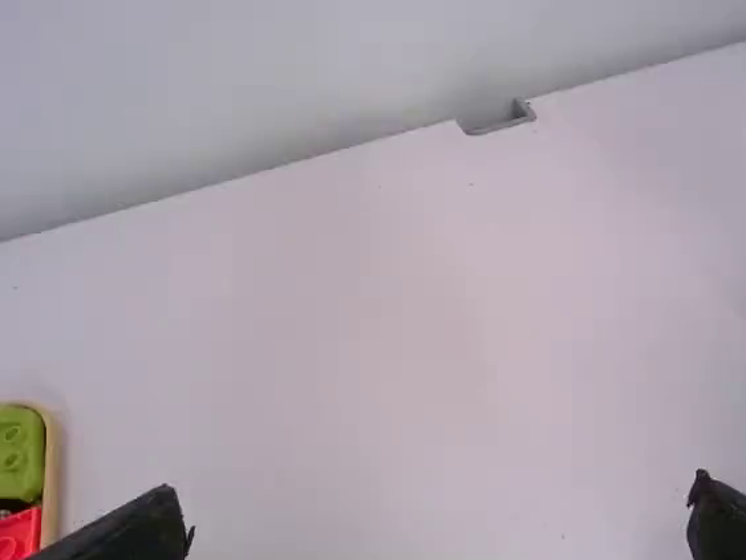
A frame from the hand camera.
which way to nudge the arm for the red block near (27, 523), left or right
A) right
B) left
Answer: B
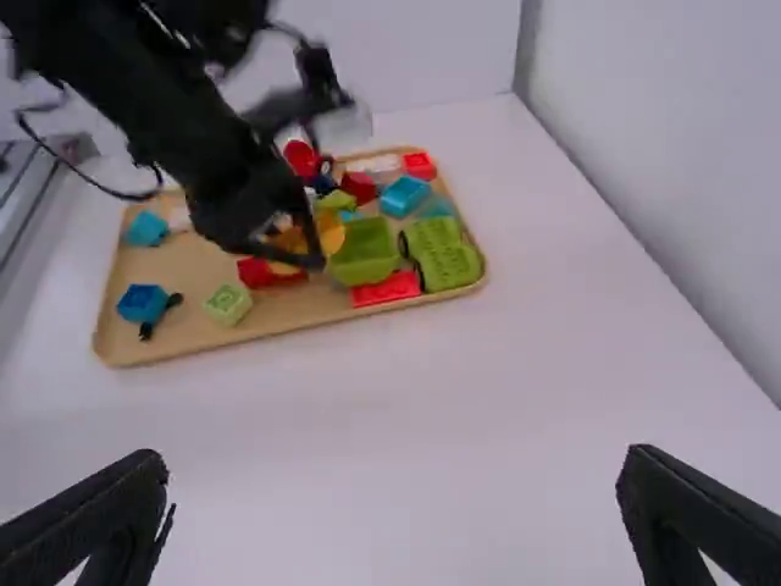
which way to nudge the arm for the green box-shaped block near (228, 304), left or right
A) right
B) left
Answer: B
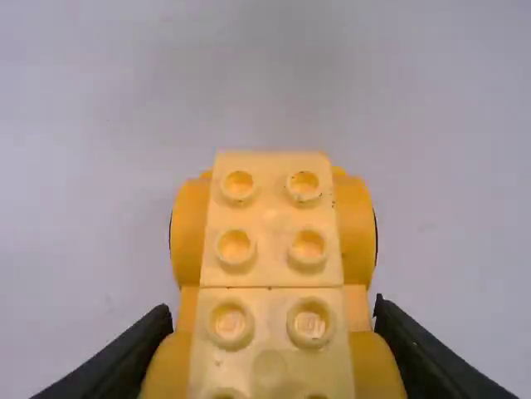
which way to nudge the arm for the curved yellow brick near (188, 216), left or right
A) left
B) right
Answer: A
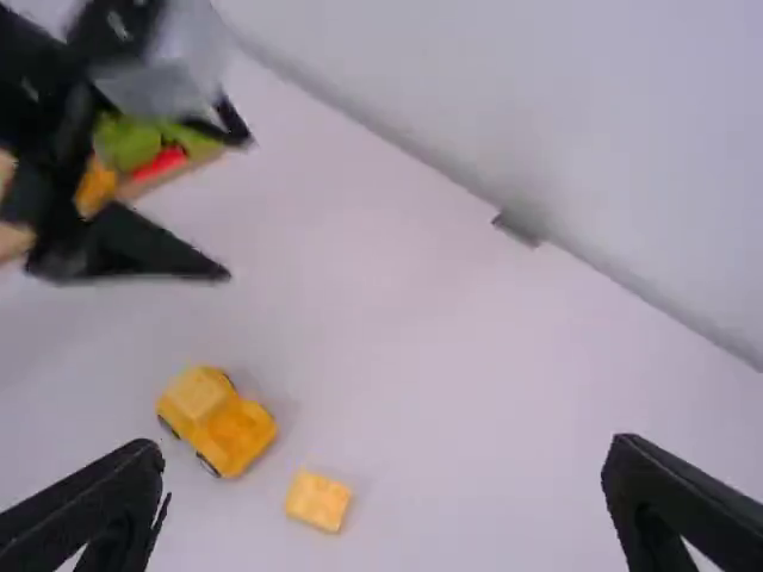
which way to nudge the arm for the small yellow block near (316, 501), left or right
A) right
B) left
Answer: B
